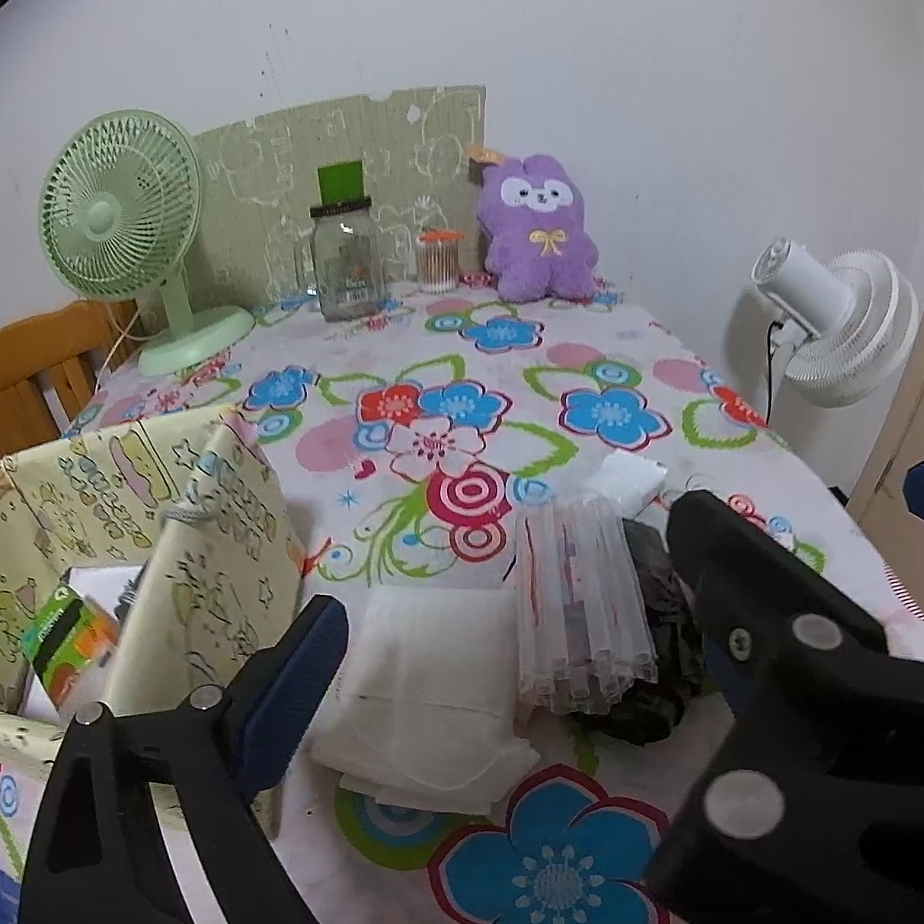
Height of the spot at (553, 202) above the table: 11.6 cm
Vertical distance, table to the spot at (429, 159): 17.6 cm
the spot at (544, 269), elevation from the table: 4.1 cm
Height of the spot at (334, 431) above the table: 0.0 cm
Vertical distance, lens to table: 18.6 cm
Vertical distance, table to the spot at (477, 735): 2.9 cm
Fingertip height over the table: 7.6 cm
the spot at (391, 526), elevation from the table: 0.0 cm
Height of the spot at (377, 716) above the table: 2.3 cm
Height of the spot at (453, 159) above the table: 17.3 cm
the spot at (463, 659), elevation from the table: 3.1 cm
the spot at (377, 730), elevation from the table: 2.3 cm
